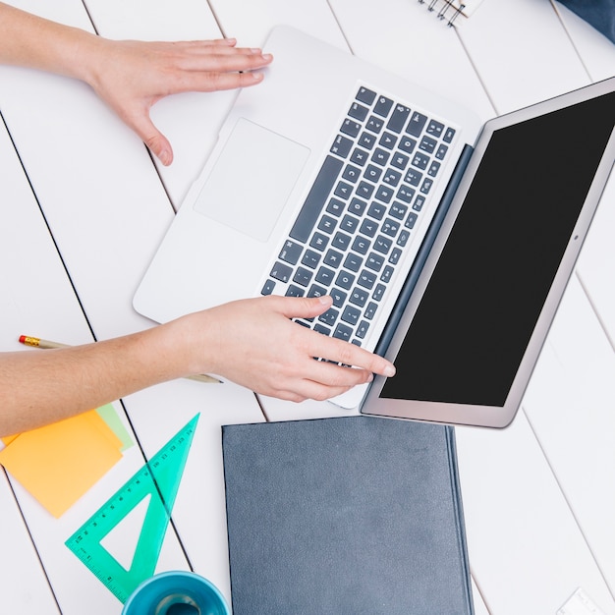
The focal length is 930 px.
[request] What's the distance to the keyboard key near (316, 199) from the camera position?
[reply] approximately 952 mm
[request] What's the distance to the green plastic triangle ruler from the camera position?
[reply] approximately 931 mm
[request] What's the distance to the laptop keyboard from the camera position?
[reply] approximately 954 mm
